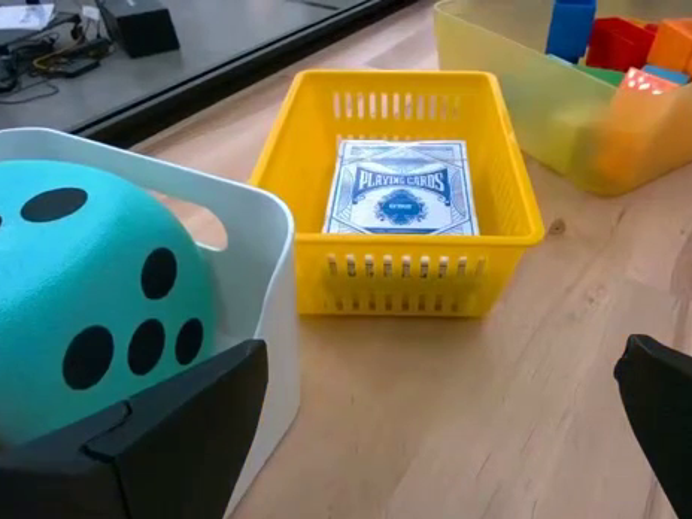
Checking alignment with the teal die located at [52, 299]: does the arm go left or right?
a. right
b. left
b
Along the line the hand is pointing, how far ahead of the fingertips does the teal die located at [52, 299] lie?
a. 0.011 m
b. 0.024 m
a
